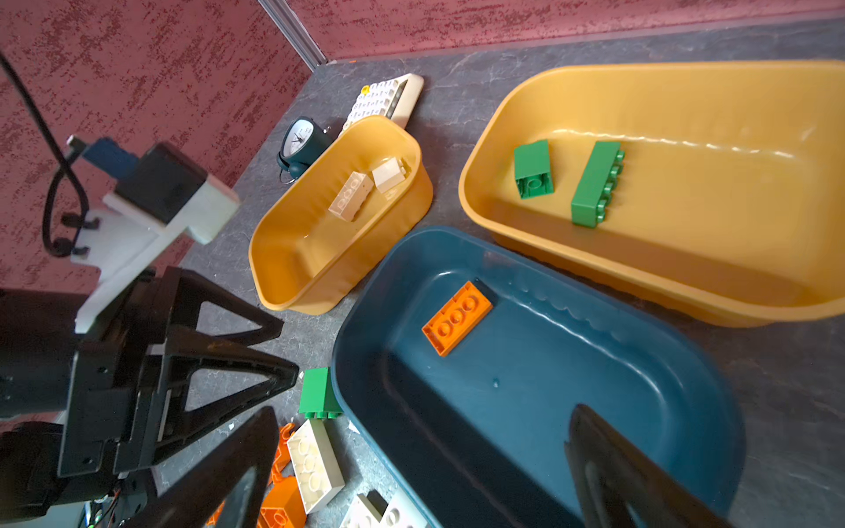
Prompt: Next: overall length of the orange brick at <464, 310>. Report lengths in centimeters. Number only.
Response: 6.5

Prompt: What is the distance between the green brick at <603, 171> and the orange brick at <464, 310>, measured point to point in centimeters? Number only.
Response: 16.1

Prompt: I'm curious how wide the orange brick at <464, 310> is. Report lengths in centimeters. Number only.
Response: 3.4

